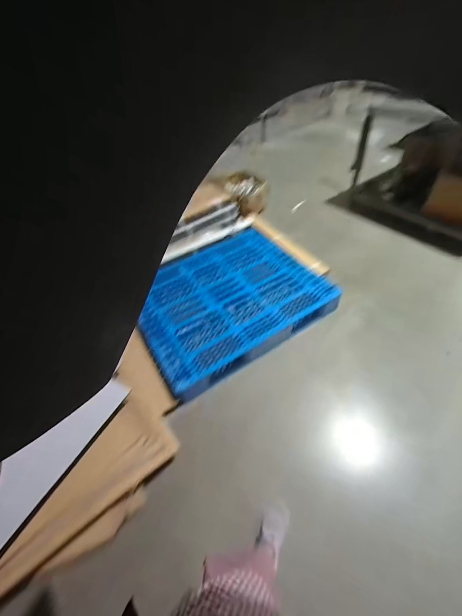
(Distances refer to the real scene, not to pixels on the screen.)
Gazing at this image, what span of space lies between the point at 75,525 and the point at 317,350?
1.410 m

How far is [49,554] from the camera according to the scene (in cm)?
93.8

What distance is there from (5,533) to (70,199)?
1.125 metres

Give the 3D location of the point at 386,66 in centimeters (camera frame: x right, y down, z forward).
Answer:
(23.7, -36.7, 40.8)

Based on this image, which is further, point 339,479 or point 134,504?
point 339,479

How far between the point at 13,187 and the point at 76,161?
92 mm

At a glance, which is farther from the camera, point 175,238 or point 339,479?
point 175,238

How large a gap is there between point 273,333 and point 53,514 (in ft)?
3.923

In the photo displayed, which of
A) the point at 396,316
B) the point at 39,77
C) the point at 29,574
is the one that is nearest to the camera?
the point at 39,77

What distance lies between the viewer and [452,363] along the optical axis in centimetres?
143.6

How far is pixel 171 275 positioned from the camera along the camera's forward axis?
1.715 meters

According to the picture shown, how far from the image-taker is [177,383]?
1.287 meters

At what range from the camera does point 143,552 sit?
718 mm

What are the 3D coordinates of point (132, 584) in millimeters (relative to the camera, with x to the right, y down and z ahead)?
(-248, 695, 673)

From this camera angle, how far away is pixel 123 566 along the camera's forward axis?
68.9cm

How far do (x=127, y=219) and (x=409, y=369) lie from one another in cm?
177.2

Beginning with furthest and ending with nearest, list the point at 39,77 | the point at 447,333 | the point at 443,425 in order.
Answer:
the point at 447,333
the point at 443,425
the point at 39,77

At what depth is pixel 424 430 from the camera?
1432mm

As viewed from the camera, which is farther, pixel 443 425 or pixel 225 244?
pixel 225 244

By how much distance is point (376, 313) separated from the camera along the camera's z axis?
1.928m

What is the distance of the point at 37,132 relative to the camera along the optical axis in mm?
178

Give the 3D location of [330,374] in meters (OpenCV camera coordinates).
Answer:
(0.626, 0.415, 1.685)

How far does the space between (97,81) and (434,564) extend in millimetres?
1922
